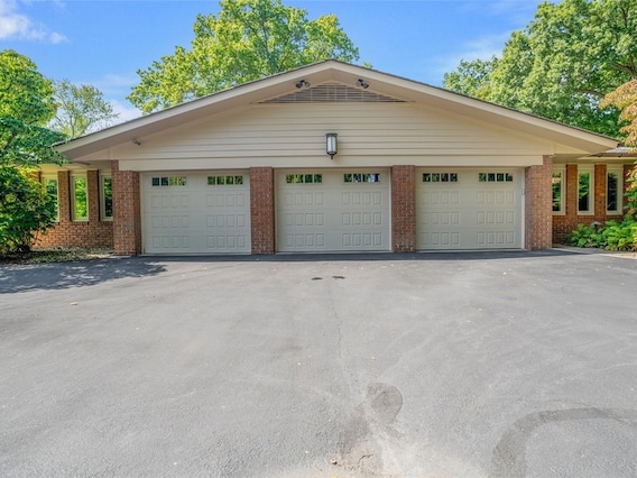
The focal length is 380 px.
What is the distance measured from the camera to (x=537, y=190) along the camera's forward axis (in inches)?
401

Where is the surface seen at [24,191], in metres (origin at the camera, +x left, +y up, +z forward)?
(7.81, 1.27, 10.42)

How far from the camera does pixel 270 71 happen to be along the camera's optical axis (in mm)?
24605

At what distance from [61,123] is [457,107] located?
2946cm

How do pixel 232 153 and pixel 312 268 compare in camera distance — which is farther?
pixel 232 153

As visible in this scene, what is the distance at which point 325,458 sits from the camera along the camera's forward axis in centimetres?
197

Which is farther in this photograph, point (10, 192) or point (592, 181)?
point (592, 181)

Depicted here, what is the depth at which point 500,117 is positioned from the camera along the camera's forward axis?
942cm

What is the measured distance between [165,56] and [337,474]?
95.2 feet

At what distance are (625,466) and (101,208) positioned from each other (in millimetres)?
14244

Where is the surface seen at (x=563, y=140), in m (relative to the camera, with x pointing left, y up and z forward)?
(-6.54, 2.62, 9.87)

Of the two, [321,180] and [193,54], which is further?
[193,54]

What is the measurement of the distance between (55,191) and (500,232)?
1426 cm

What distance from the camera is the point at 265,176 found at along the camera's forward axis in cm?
1021

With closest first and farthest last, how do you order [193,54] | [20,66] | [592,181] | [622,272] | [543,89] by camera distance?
[622,272] < [20,66] < [592,181] < [543,89] < [193,54]

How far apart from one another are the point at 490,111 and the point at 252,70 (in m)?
18.4

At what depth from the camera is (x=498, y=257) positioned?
9.17 metres

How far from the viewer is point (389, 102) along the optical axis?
10118mm

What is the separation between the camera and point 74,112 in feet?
94.3

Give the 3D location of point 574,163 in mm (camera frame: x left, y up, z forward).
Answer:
(-8432, 2492, 12158)

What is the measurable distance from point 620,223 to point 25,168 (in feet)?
57.6

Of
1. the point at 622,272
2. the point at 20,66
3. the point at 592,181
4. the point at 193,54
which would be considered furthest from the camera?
the point at 193,54

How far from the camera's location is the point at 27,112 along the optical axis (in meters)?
9.63
